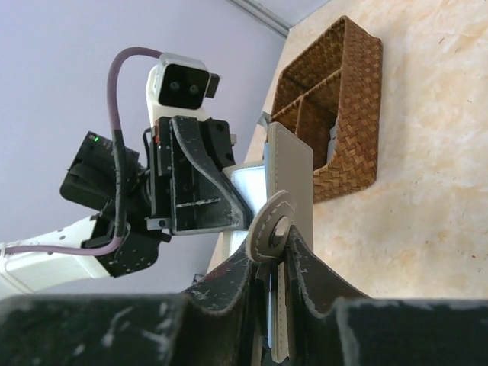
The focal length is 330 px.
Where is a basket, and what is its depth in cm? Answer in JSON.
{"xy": [328, 91], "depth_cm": 50.1}
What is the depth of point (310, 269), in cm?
9.1
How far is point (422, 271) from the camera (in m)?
0.339
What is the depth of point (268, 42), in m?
0.937
